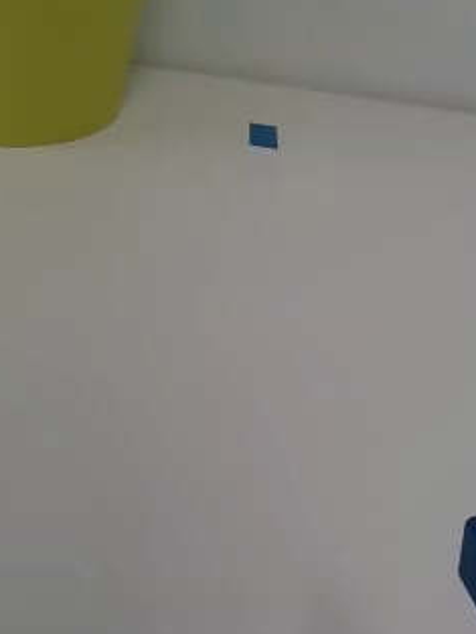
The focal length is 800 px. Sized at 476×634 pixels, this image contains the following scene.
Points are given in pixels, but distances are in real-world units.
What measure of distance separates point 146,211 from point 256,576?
0.23 metres

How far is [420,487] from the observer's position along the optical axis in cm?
29.5

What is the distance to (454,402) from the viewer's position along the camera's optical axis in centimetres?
34.1

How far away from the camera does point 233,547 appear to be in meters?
0.26

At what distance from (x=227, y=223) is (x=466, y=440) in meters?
0.18

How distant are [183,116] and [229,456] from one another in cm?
31.8

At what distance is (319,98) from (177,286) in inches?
12.00

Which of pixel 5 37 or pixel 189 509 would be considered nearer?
pixel 189 509

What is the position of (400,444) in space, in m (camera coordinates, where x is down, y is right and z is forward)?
(0.049, 0.062, 0.313)

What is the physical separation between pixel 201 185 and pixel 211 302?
0.393 feet

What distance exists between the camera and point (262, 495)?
0.909 ft

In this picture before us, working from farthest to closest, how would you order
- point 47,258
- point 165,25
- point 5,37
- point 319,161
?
point 165,25
point 319,161
point 5,37
point 47,258

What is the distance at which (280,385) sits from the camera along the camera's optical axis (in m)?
0.33

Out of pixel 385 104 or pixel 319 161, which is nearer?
pixel 319 161

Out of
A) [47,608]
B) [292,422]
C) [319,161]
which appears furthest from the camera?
[319,161]

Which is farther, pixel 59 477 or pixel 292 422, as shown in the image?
pixel 292 422

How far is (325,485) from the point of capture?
0.29 metres

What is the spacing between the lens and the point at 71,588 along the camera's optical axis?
0.761 ft

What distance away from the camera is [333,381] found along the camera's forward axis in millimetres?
337

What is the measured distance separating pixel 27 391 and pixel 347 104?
412 mm

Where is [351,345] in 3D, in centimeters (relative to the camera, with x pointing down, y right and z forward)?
(1.3, 5.0, 36.2)

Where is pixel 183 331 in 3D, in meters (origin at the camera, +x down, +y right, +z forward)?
(0.006, -0.024, 0.347)

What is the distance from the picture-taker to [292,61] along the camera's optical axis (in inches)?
24.55
